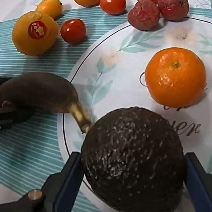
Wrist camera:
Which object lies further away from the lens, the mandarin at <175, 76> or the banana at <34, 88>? Probably the banana.
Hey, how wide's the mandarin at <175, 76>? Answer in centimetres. Maybe 4.5 centimetres.
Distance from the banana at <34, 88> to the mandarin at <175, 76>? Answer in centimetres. 11.9 centimetres
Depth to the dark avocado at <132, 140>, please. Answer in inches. Close to 3.8 inches.
